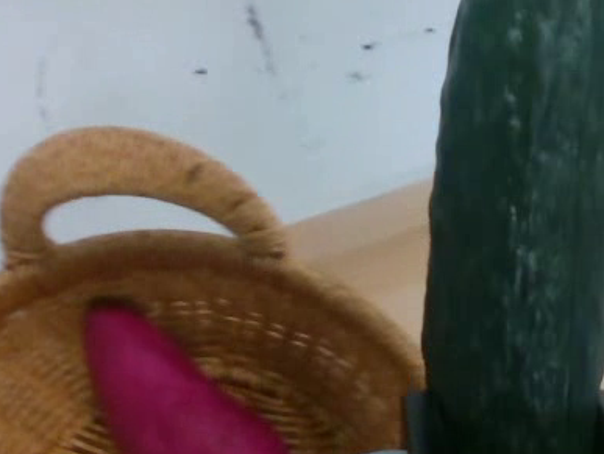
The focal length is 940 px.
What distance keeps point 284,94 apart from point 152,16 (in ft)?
0.27

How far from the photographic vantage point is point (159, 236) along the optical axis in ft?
1.19

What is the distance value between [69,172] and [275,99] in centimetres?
15.2

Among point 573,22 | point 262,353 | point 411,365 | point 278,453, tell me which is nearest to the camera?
point 573,22

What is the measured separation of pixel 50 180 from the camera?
0.33 m

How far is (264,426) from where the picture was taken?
368 millimetres

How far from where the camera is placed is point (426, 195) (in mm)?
417

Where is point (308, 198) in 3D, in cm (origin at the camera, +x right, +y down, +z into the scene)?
(0.3, -1.3, 43.6)

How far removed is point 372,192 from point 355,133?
0.03 m

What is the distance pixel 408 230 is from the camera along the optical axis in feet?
1.35

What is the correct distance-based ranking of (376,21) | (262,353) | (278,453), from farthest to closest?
(376,21) > (262,353) > (278,453)

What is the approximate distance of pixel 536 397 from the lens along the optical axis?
0.15m

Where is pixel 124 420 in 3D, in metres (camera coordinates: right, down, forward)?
(-0.070, 0.076, 0.373)

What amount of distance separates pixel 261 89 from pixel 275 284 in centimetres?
13.5

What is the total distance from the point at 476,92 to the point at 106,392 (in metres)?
0.26

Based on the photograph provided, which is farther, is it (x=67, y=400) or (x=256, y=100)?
(x=256, y=100)

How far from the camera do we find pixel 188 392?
1.201 feet

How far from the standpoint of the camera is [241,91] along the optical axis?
462 mm

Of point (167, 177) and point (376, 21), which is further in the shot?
point (376, 21)

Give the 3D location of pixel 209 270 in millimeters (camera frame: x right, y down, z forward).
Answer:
(-36, 17, 374)

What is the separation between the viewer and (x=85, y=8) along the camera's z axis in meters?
0.49

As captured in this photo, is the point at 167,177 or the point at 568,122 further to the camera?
the point at 167,177

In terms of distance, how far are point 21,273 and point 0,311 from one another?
2.4 cm
